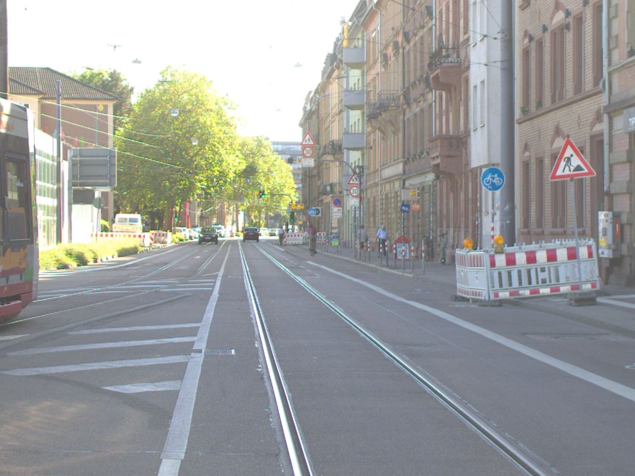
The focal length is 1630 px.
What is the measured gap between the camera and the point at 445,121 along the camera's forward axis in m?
72.2

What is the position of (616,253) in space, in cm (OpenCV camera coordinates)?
(670, 35, 3665)

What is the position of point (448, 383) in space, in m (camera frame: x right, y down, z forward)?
(1.25, 1.38, 15.59)

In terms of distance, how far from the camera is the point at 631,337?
2270 cm

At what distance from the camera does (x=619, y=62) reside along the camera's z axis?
3714cm

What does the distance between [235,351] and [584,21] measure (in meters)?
24.3

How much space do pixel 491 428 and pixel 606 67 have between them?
91.1 ft

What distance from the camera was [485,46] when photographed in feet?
180

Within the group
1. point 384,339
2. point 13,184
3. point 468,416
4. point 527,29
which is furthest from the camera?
point 527,29

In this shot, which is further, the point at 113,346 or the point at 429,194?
the point at 429,194

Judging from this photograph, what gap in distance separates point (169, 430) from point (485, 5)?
1743 inches

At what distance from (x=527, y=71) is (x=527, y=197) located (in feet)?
15.8

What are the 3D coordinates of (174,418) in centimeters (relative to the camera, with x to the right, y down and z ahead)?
(-111, 139, 1267)

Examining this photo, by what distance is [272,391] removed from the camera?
1494cm

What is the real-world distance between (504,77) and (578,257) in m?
20.1

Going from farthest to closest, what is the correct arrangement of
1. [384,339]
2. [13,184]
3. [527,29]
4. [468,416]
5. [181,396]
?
[527,29]
[13,184]
[384,339]
[181,396]
[468,416]

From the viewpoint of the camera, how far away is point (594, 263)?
31.8m

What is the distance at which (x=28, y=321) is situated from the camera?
2474 centimetres

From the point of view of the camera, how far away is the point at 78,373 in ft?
53.0

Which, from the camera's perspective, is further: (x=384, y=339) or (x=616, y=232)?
(x=616, y=232)

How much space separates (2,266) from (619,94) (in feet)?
65.1

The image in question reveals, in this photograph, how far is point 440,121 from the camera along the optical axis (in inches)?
2909

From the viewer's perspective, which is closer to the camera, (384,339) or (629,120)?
(384,339)
